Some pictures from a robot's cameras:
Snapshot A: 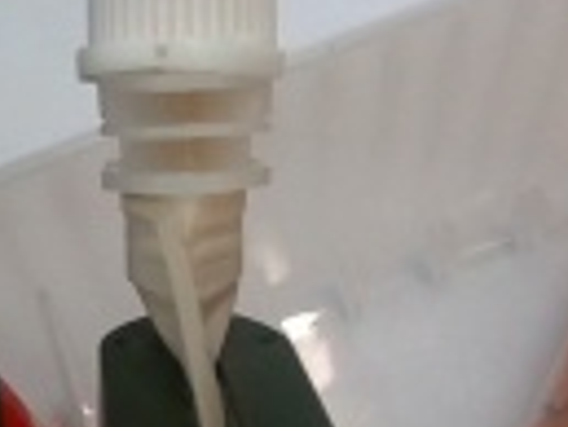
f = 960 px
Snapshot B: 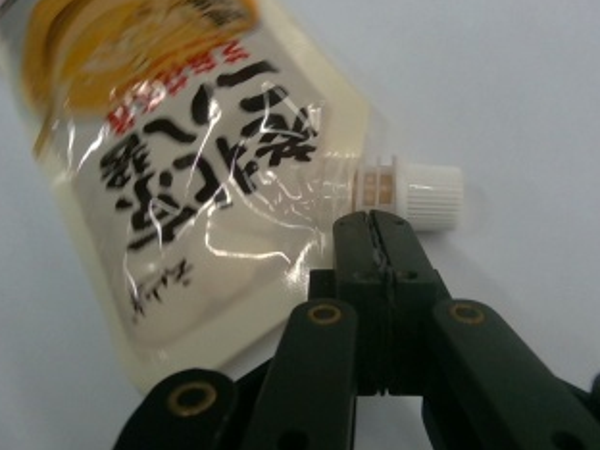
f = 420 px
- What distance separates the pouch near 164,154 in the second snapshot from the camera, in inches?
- roughly 4.5 inches
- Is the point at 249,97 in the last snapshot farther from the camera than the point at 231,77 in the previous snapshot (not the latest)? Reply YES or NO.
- YES
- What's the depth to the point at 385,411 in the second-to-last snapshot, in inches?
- roughly 9.9 inches
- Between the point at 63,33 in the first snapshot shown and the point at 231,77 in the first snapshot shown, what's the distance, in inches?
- roughly 10.0 inches
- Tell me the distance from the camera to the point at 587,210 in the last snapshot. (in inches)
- roughly 4.5 inches
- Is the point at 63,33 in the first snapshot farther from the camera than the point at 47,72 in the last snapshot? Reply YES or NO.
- YES
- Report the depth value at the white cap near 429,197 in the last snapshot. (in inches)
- roughly 4.0 inches
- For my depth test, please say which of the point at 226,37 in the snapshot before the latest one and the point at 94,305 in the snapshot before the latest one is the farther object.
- the point at 94,305 in the snapshot before the latest one
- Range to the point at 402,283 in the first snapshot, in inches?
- roughly 10.7 inches
